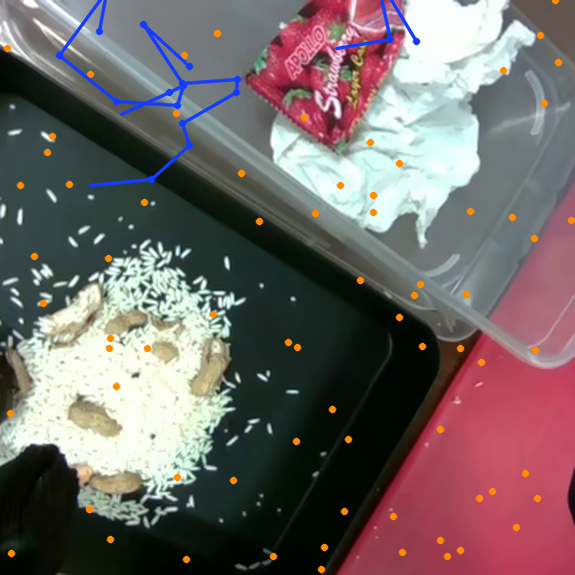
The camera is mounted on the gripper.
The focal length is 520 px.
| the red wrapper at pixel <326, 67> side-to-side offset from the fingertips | 0.2 centimetres to the right |
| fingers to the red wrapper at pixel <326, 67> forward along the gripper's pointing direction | 20.3 centimetres |
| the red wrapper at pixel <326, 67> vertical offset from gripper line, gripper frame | 5.8 centimetres up |
